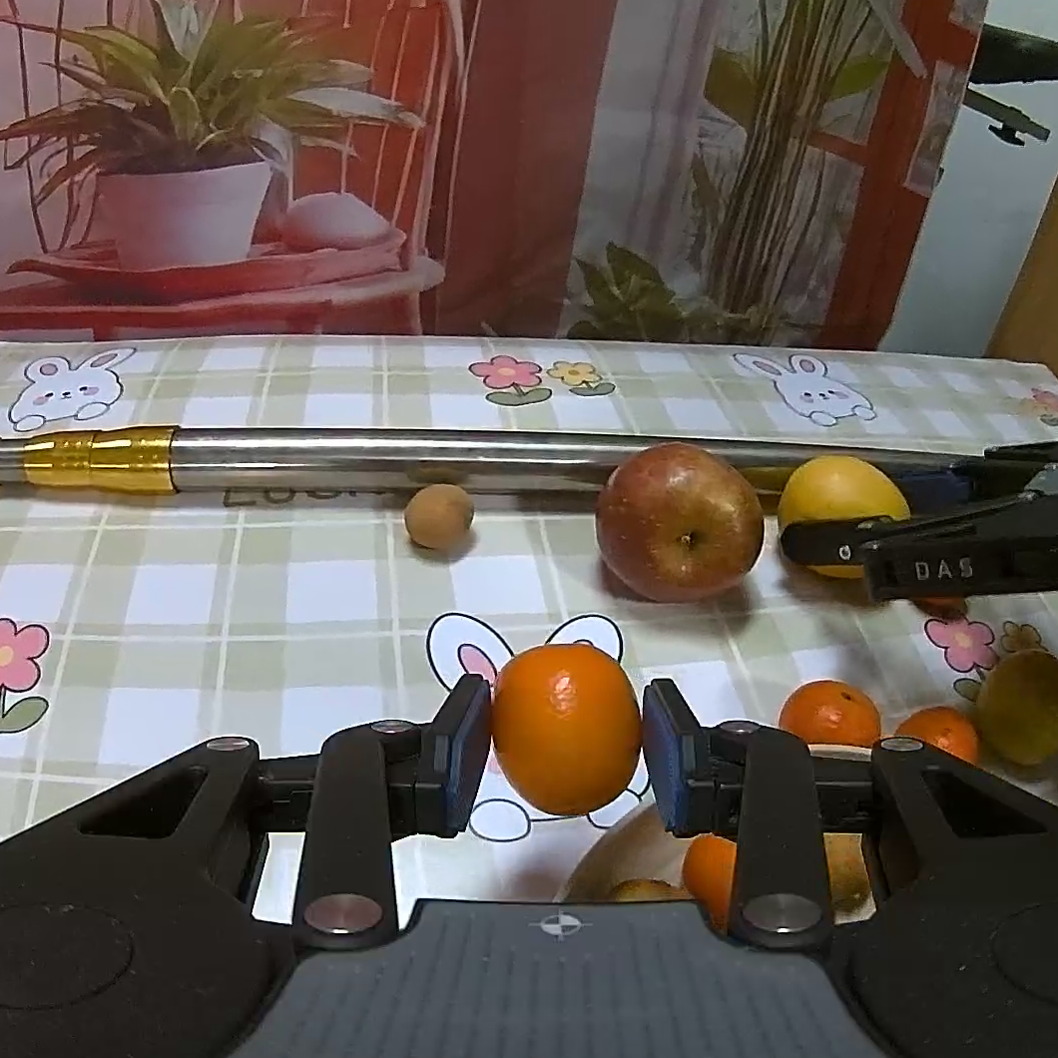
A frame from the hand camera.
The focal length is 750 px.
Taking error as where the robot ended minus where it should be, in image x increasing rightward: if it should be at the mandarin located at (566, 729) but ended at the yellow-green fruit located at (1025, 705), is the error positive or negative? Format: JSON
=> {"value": "positive"}
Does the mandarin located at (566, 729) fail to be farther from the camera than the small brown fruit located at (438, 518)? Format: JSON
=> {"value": "yes"}
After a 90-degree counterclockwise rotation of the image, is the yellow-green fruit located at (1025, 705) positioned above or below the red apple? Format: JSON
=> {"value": "above"}
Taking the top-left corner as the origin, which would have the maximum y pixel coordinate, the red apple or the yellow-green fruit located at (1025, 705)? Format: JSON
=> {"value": "the yellow-green fruit"}
